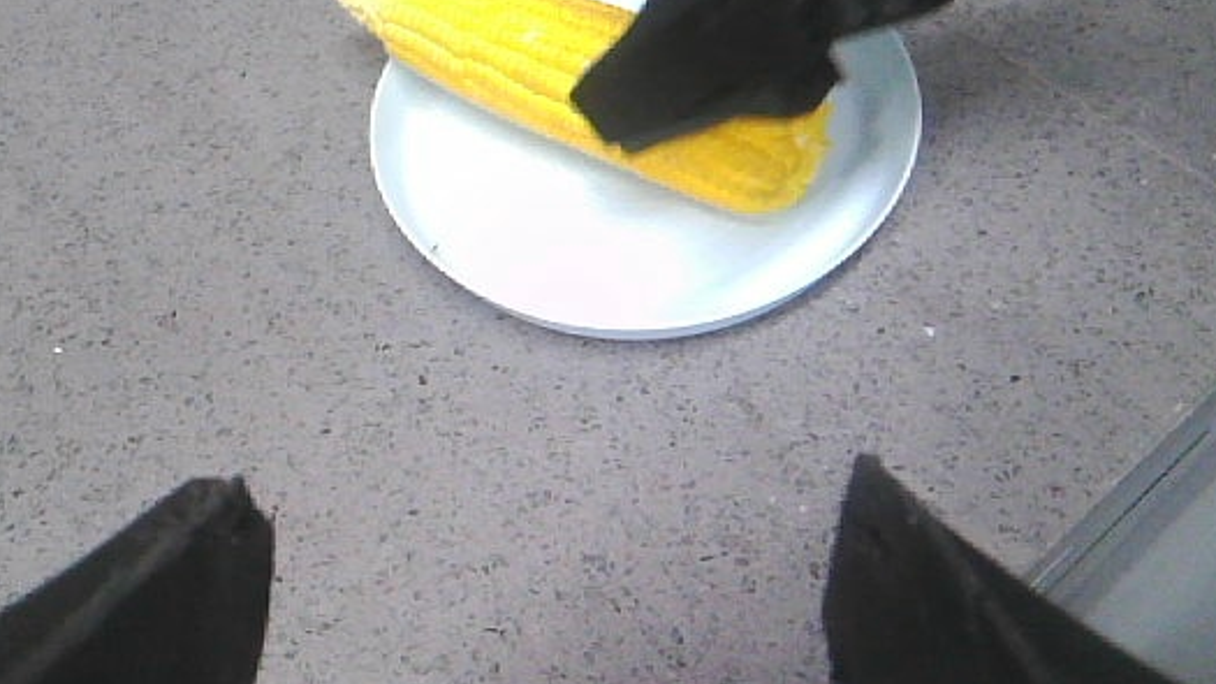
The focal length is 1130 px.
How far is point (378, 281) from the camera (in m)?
0.376
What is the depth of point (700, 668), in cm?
29.5
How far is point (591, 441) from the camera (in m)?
0.335
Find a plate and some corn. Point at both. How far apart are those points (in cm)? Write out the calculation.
Plate: at (550, 230), depth ≈ 37.5 cm
Corn: at (503, 38), depth ≈ 36.1 cm
Gap across the image ≈ 6.2 cm
Depth gap = 37.5 - 36.1 = 1.4 cm
Distance = √(gap across the image² + depth gap²) = √(6.2² + 1.4²) = 6.4 cm
